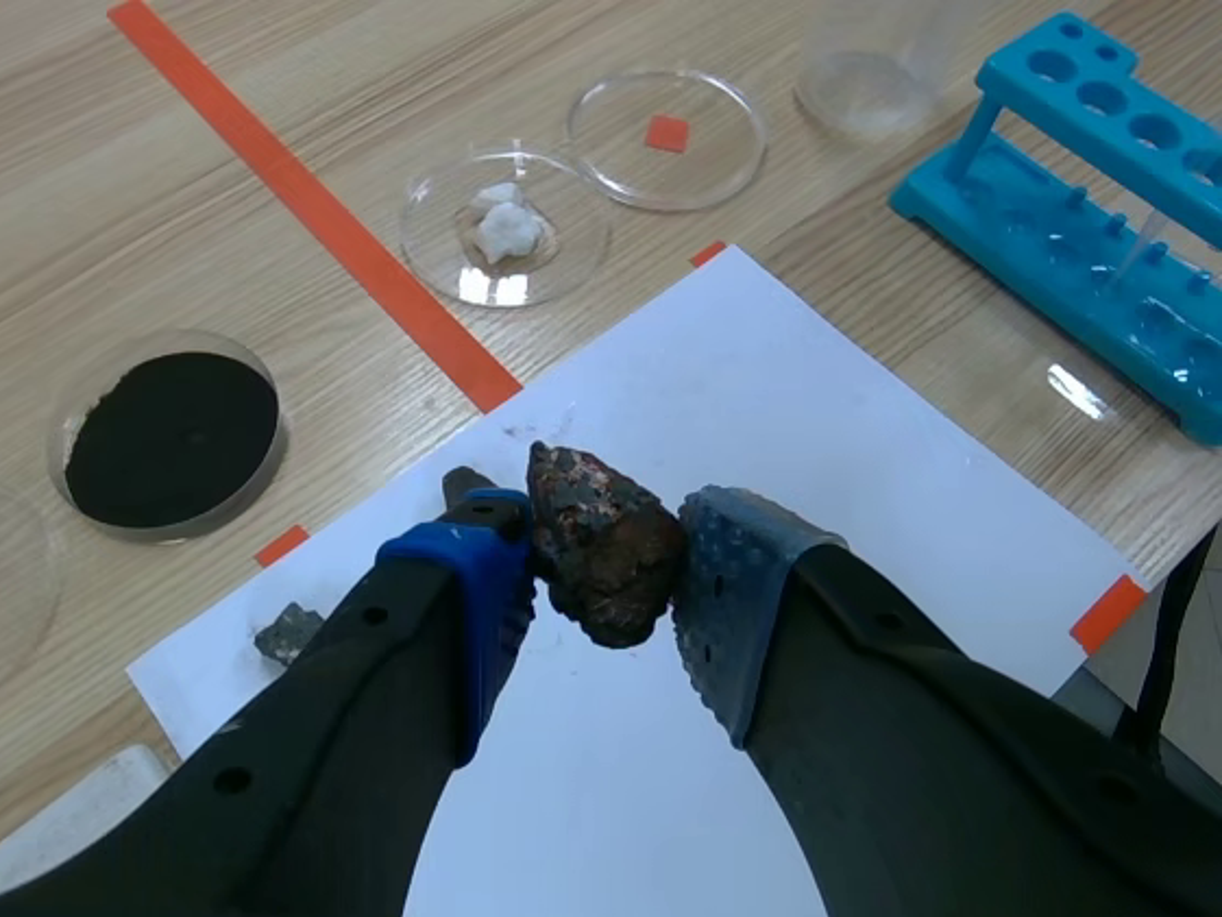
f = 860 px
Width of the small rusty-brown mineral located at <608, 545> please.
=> 1.0 inches
